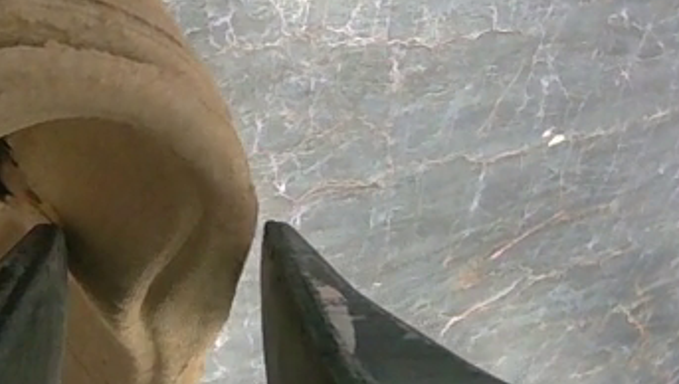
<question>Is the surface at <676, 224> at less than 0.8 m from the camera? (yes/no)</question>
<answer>yes</answer>
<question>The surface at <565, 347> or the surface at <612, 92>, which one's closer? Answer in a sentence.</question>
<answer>The surface at <612, 92> is the nearer one.</answer>
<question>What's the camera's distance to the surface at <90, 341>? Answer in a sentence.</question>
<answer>It's 0.140 m away.</answer>
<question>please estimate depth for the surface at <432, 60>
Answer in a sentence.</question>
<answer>The depth is 0.258 m.</answer>
